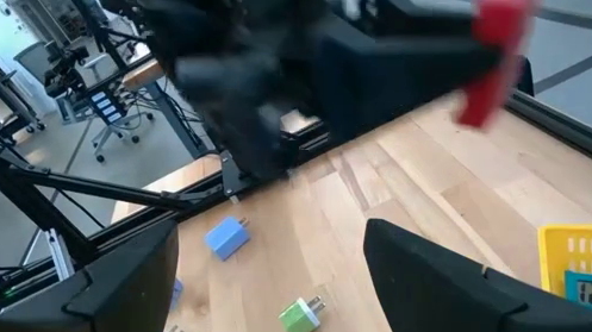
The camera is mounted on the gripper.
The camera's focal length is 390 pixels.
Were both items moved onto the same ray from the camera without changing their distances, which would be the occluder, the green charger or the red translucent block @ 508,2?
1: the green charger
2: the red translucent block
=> 2: the red translucent block
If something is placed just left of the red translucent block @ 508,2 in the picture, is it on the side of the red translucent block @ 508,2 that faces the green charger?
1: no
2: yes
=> 2: yes
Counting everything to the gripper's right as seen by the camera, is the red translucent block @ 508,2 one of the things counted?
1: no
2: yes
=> 2: yes
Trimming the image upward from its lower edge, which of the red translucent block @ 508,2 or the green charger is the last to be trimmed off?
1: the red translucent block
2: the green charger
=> 1: the red translucent block
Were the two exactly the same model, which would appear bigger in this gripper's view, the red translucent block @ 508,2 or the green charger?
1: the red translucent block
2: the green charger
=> 1: the red translucent block
